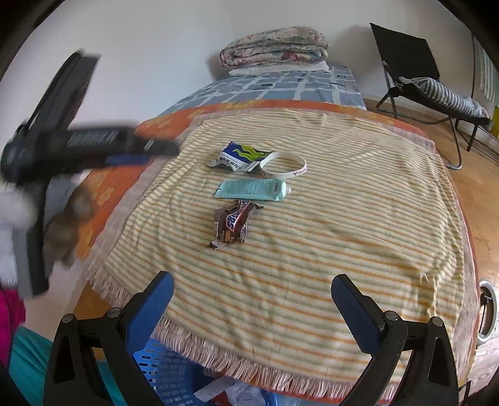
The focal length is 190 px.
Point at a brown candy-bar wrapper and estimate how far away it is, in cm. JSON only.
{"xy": [229, 220], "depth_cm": 22.0}
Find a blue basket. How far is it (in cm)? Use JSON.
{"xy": [162, 368], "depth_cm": 26.3}
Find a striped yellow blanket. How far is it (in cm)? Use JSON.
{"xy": [371, 212], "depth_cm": 21.8}
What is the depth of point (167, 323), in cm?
18.2
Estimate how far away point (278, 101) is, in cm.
51.8
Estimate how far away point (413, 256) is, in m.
0.166
